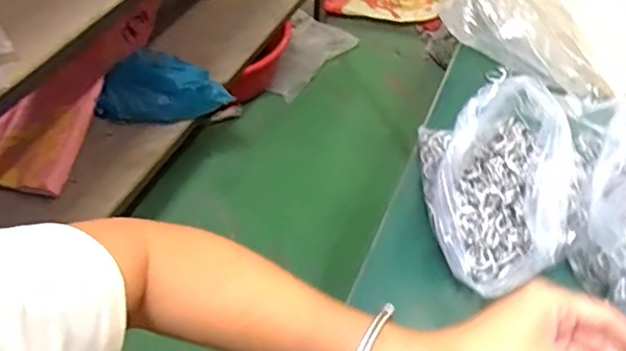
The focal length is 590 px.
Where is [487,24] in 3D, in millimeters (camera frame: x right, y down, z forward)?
(200, -173, 668)

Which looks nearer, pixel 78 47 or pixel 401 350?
pixel 401 350

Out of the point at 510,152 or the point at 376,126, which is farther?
the point at 376,126

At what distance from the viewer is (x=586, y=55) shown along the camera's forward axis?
668mm

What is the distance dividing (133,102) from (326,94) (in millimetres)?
616

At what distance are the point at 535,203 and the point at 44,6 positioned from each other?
2.677ft

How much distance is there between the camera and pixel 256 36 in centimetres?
147.4

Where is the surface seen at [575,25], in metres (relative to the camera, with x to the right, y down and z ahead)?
(0.302, -0.173, 0.670)

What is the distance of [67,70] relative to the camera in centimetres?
111.5

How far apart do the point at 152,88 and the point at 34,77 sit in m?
0.445

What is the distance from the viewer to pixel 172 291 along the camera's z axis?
36.1 centimetres

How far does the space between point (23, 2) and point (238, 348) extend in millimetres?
793

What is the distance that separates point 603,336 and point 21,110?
3.704 ft

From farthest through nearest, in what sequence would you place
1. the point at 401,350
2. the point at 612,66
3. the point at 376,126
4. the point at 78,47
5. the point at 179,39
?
1. the point at 376,126
2. the point at 179,39
3. the point at 78,47
4. the point at 612,66
5. the point at 401,350

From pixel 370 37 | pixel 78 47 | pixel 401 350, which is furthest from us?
pixel 370 37

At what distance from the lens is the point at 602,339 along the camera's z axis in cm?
33.2

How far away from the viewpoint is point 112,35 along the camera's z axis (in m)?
1.309

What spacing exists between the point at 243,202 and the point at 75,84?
499 mm

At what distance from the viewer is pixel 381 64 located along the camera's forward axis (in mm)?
1734

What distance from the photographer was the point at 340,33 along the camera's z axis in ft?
5.990

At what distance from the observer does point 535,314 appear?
318 millimetres

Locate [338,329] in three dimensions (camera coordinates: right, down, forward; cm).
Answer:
(1.5, 9.2, 34.9)

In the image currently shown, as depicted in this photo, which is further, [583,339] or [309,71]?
[309,71]
